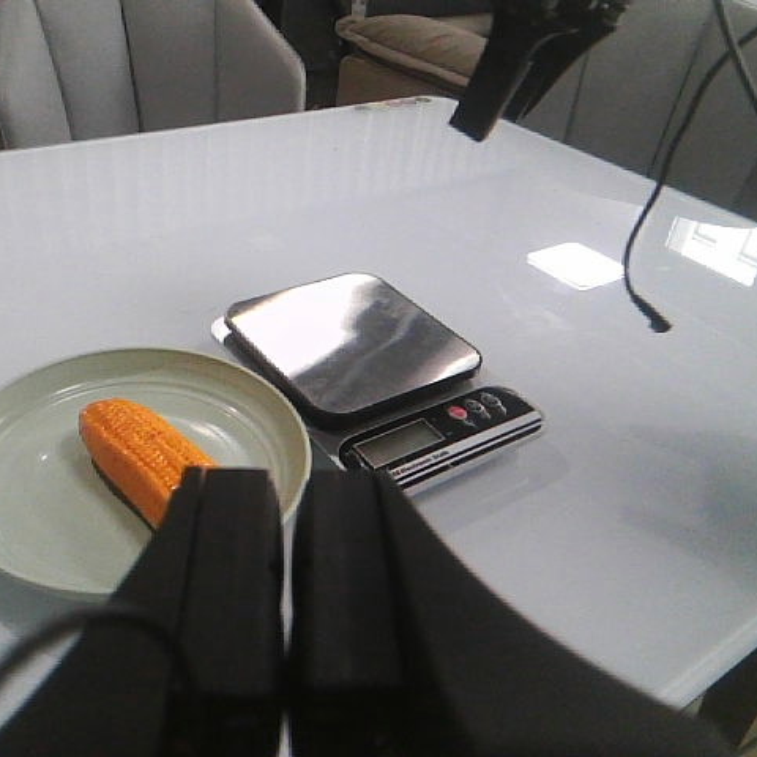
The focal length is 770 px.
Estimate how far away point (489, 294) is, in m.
0.67
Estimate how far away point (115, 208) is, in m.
0.78
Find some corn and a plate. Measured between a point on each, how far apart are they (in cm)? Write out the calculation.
Corn: pixel (142, 456), depth: about 40.6 cm
Plate: pixel (30, 505), depth: about 41.9 cm
Difference across the image: about 6.9 cm
Depth difference = 41.9 - 40.6 = 1.3 cm
Total distance = sqrt(difference across the image^2 + depth difference^2) = sqrt(6.9^2 + 1.3^2) = 7.0 cm
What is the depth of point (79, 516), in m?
0.42
